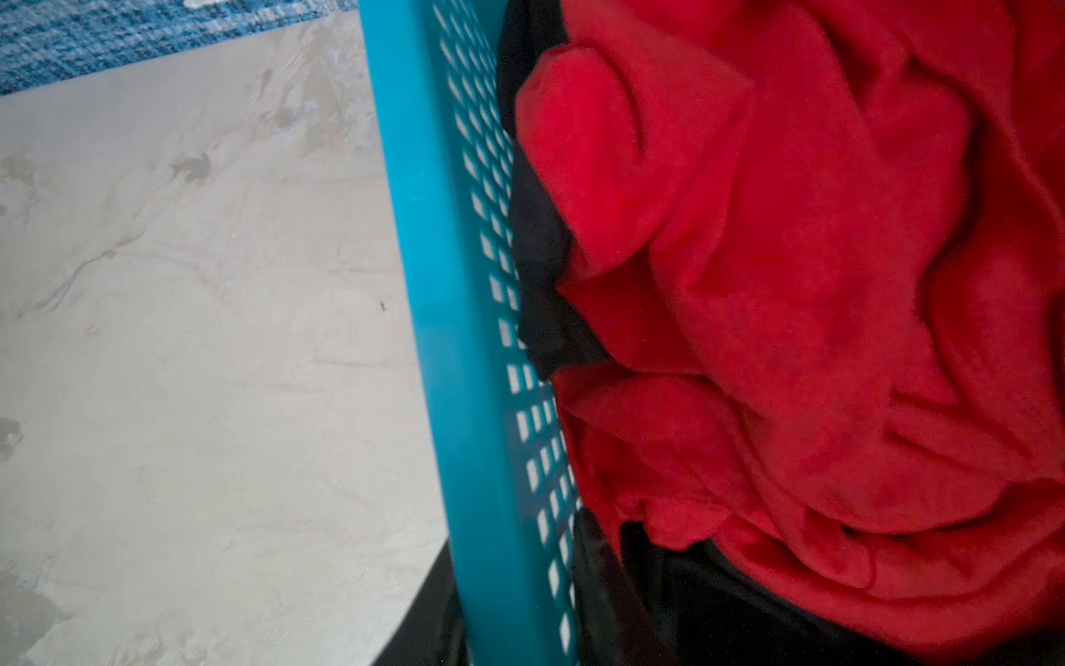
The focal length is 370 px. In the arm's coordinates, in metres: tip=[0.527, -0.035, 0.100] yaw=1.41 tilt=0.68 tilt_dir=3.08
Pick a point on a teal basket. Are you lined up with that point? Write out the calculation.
Teal basket: at (512, 503)
Going straight down, the gripper lands at: (522, 543)
Offset right in the image ~ 0.001 m
Offset up in the image ~ 0.015 m
Image right, in the arm's axes = (cos(yaw), sin(yaw)) = (cos(1.41), sin(1.41)) = (0.160, 0.987)
Image up, in the arm's axes = (-sin(yaw), cos(yaw)) = (-0.987, 0.160)
Move = offset right * image right + offset up * image up = 0.001 * (0.160, 0.987) + 0.015 * (-0.987, 0.160) = (-0.015, 0.003) m
Goal = tip + move = (0.527, -0.035) + (-0.015, 0.003) = (0.512, -0.032) m
Length of the move = sqrt((-0.015)**2 + 0.003**2) = 0.015 m
Lined up (within 0.02 m)? 0.015 < 0.02, so yes
